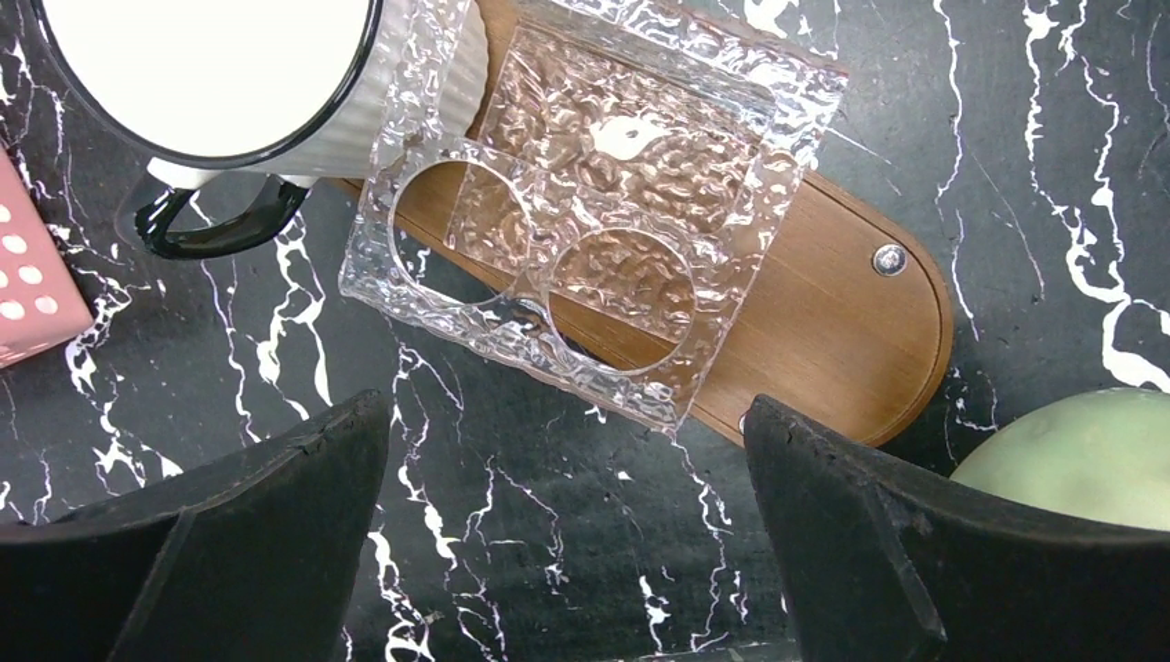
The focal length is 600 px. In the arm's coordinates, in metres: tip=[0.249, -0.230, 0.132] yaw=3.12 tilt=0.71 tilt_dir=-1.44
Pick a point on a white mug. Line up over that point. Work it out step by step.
White mug: at (238, 83)
Going straight down, the gripper lands at: (570, 395)
Error right in the image: about -0.076 m
Error up in the image: about 0.078 m
Image right, in the arm's axes = (cos(yaw), sin(yaw)) = (cos(3.12), sin(3.12)) = (-1.000, 0.022)
Image up, in the arm's axes = (-sin(yaw), cos(yaw)) = (-0.022, -1.000)
Move = error right * image right + error up * image up = -0.076 * (-1.000, 0.022) + 0.078 * (-0.022, -1.000) = (0.074, -0.080) m
Target = tip + move = (0.249, -0.230) + (0.074, -0.080) = (0.323, -0.310) m
Distance to move = sqrt(0.074^2 + (-0.080)^2) = 0.109 m
Lined up already (within 0.02 m)? 0.109 >= 0.02, so no
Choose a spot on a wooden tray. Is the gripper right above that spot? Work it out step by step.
Wooden tray: at (839, 341)
Going straight down, the gripper lands at: (570, 395)
Error right in the image: about 0.091 m
Error up in the image: about 0.004 m
Image right, in the arm's axes = (cos(yaw), sin(yaw)) = (cos(3.12), sin(3.12)) = (-1.000, 0.022)
Image up, in the arm's axes = (-sin(yaw), cos(yaw)) = (-0.022, -1.000)
Move = error right * image right + error up * image up = 0.091 * (-1.000, 0.022) + 0.004 * (-0.022, -1.000) = (-0.091, -0.002) m
Target = tip + move = (0.249, -0.230) + (-0.091, -0.002) = (0.158, -0.232) m
Distance to move = sqrt((-0.091)^2 + (-0.002)^2) = 0.091 m
Lined up (within 0.02 m)? 0.091 >= 0.02, so no
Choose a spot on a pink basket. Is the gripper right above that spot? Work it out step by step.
Pink basket: at (46, 316)
Going straight down, the gripper lands at: (570, 395)
Error right in the image: about -0.253 m
Error up in the image: about 0.006 m
Image right, in the arm's axes = (cos(yaw), sin(yaw)) = (cos(3.12), sin(3.12)) = (-1.000, 0.022)
Image up, in the arm's axes = (-sin(yaw), cos(yaw)) = (-0.022, -1.000)
Move = error right * image right + error up * image up = -0.253 * (-1.000, 0.022) + 0.006 * (-0.022, -1.000) = (0.253, -0.012) m
Target = tip + move = (0.249, -0.230) + (0.253, -0.012) = (0.502, -0.242) m
Distance to move = sqrt(0.253^2 + (-0.012)^2) = 0.253 m
Lined up (within 0.02 m)? 0.253 >= 0.02, so no
